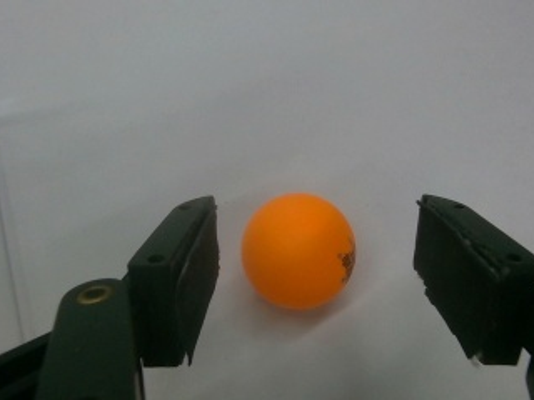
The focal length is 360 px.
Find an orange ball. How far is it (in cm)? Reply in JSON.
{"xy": [299, 250], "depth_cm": 11.3}
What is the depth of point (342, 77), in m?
0.20
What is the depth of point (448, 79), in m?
0.21
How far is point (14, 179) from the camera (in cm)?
15.3
